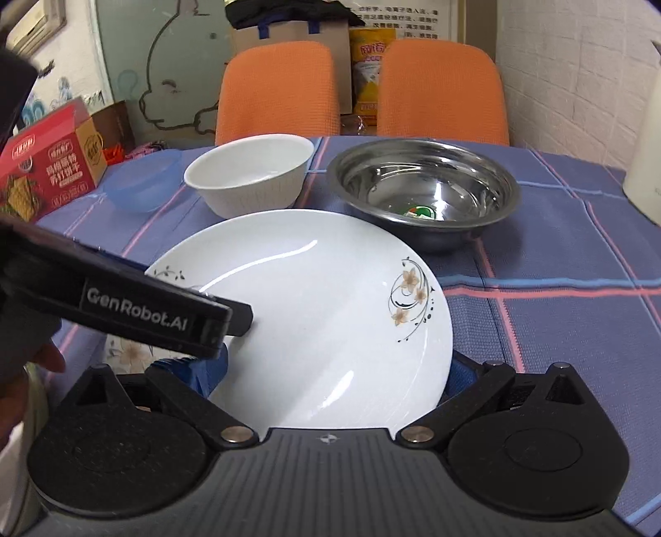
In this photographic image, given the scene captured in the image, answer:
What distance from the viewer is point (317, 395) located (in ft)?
0.459

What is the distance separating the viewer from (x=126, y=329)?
77 mm

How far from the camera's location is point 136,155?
3.982ft

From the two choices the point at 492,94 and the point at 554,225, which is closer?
the point at 554,225

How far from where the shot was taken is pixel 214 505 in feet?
0.116

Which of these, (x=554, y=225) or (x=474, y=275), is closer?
(x=474, y=275)

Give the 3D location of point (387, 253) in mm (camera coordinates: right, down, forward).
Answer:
(33, -9, 179)

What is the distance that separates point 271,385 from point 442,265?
0.441 feet

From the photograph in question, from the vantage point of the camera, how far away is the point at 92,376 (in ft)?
0.218

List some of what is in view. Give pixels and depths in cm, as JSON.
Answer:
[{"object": "plate", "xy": [314, 314], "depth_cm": 17.5}]

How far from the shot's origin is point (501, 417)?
56 mm

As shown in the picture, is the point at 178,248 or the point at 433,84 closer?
the point at 178,248

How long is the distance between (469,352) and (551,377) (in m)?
0.081

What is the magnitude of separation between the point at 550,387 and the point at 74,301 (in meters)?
0.136

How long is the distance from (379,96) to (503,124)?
355 millimetres

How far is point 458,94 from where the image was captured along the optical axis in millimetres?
680

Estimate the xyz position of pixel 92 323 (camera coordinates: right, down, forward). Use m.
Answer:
(-0.068, 0.016, 0.069)

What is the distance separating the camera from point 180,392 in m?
0.069
